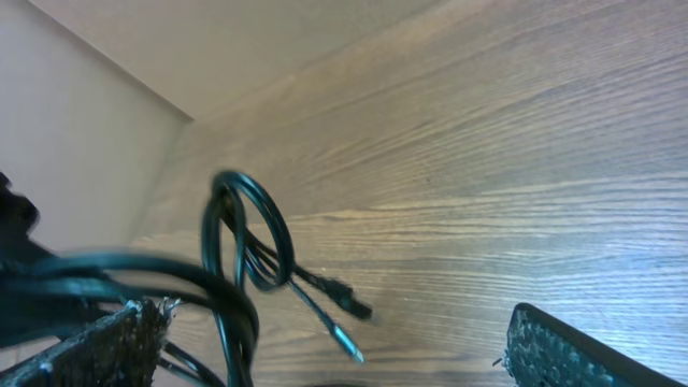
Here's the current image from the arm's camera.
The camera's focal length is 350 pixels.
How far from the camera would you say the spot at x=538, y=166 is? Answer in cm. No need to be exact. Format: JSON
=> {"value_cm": 35}
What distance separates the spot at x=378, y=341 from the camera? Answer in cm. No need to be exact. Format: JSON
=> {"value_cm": 37}
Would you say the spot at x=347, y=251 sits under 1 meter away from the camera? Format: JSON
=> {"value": true}
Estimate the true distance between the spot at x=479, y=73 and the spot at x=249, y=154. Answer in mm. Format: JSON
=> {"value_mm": 476}
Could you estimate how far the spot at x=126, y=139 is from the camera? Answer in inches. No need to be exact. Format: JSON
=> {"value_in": 38}
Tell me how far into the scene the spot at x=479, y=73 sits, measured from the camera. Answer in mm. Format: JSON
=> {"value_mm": 453}
